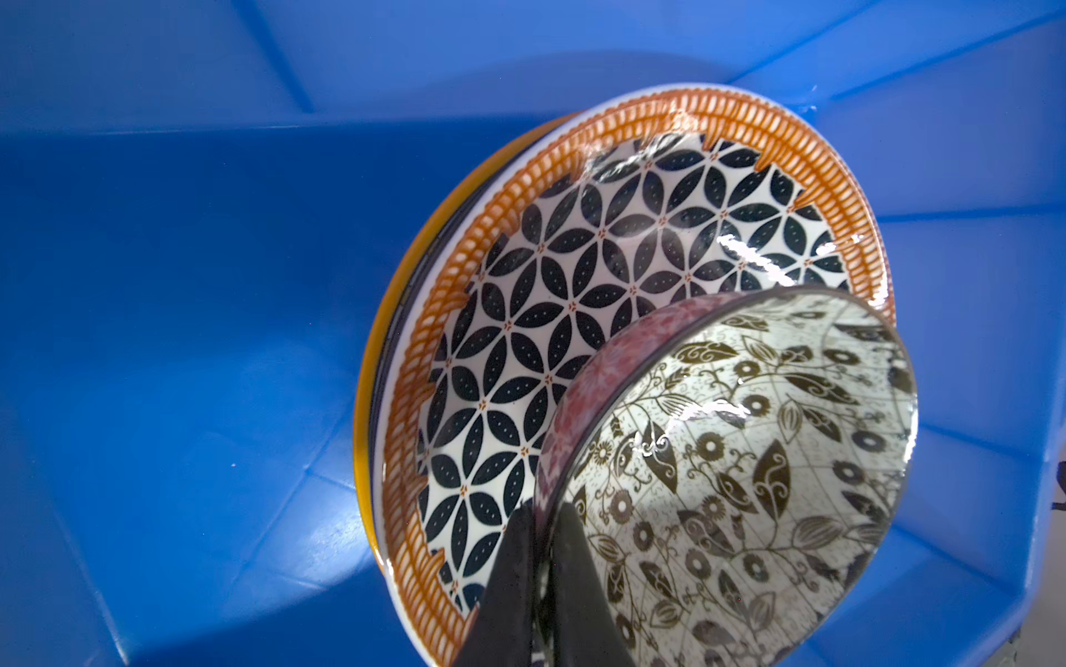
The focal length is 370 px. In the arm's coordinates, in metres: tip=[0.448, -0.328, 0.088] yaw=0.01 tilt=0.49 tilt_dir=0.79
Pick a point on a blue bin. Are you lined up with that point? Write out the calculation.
Blue bin: at (172, 289)
Where the gripper would land: (494, 461)
Gap right in the picture ≈ -0.093 m
Gap up in the picture ≈ 0.057 m
Picture right, in the arm's axes = (cos(yaw), sin(yaw)) = (cos(0.01), sin(0.01)) = (1.000, 0.010)
Picture up, in the arm's axes = (-sin(yaw), cos(yaw)) = (-0.010, 1.000)
Move = gap right × picture right + gap up × picture up = -0.093 × (1.000, 0.010) + 0.057 × (-0.010, 1.000) = (-0.094, 0.056) m
Goal = tip + move = (0.448, -0.328) + (-0.094, 0.056) = (0.354, -0.272) m
Length of the move = √((-0.094)² + 0.056²) = 0.109 m
Lined up (within 0.02 m)? 0.109 ≥ 0.02, so no
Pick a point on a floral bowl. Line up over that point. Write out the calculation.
Floral bowl: at (750, 462)
Where the gripper would land: (494, 461)
Gap right in the picture ≈ 0.089 m
Gap up in the picture ≈ -0.003 m
Picture right, in the arm's axes = (cos(yaw), sin(yaw)) = (cos(0.01), sin(0.01)) = (1.000, 0.010)
Picture up, in the arm's axes = (-sin(yaw), cos(yaw)) = (-0.010, 1.000)
Move = gap right × picture right + gap up × picture up = 0.089 × (1.000, 0.010) + (-0.003) × (-0.010, 1.000) = (0.089, -0.002) m
Goal = tip + move = (0.448, -0.328) + (0.089, -0.002) = (0.537, -0.330) m
Length of the move = √(0.089² + (-0.002)²) = 0.089 m
Lined up to begin with (within 0.02 m)? 0.089 ≥ 0.02, so no
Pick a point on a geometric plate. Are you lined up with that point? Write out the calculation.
Geometric plate: at (576, 277)
Where the gripper would land: (494, 461)
Gap right in the picture ≈ 0.032 m
Gap up in the picture ≈ 0.060 m
Picture right, in the arm's axes = (cos(yaw), sin(yaw)) = (cos(0.01), sin(0.01)) = (1.000, 0.010)
Picture up, in the arm's axes = (-sin(yaw), cos(yaw)) = (-0.010, 1.000)
Move = gap right × picture right + gap up × picture up = 0.032 × (1.000, 0.010) + 0.060 × (-0.010, 1.000) = (0.031, 0.060) m
Goal = tip + move = (0.448, -0.328) + (0.031, 0.060) = (0.479, -0.268) m
Length of the move = √(0.031² + 0.060²) = 0.068 m
Lined up (within 0.02 m)? 0.068 ≥ 0.02, so no
